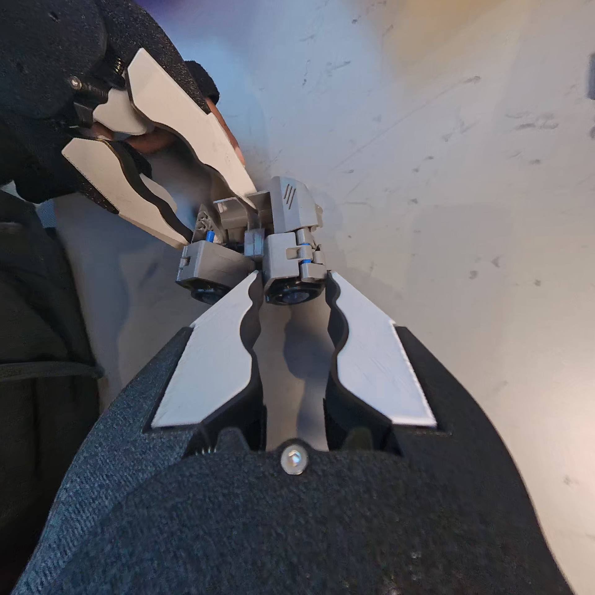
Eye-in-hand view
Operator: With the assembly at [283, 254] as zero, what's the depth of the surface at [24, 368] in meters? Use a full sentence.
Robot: Seen from the camera, the surface at [24, 368] lies further off than the assembly at [283, 254] by about 0.067m.
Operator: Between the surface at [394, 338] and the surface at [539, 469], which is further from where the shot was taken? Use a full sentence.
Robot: Of the surface at [539, 469] and the surface at [394, 338], the camera is farther from the surface at [539, 469].
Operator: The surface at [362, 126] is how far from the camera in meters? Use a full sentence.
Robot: The camera sees the surface at [362, 126] at a depth of 0.169m.
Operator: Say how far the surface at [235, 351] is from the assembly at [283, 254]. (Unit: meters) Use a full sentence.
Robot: The 3D distance between the surface at [235, 351] and the assembly at [283, 254] comes to 0.062m.
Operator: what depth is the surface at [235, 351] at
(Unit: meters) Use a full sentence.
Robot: The camera sees the surface at [235, 351] at a depth of 0.082m.
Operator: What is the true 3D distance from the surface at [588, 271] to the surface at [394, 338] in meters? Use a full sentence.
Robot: Measured point to point, the surface at [588, 271] and the surface at [394, 338] are 0.113m apart.
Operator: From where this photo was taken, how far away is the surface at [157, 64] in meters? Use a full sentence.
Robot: Looking through the camera, the surface at [157, 64] is about 0.132m away.
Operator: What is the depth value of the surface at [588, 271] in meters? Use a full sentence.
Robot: The estimated depth of the surface at [588, 271] from the camera is 0.120m.
